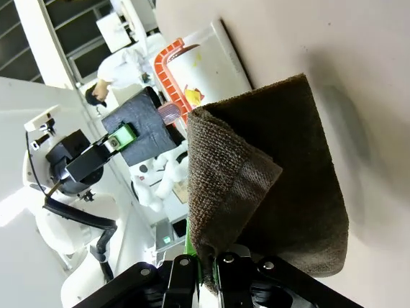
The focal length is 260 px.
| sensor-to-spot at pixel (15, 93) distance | 2.8m |
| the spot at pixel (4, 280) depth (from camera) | 1.4m |
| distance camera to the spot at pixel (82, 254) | 2.8m |
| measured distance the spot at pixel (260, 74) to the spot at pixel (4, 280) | 2.2m |
